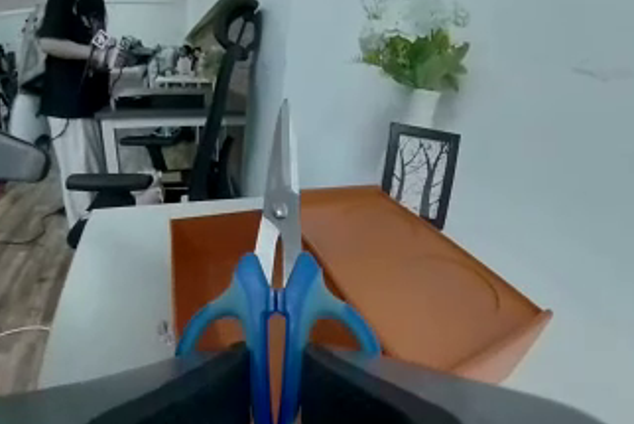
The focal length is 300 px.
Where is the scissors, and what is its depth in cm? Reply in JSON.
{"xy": [251, 300], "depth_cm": 11.1}
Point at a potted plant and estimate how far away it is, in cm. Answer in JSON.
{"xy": [408, 36], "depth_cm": 33.2}
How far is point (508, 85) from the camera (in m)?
0.369
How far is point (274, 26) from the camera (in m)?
0.788
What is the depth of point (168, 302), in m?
0.266
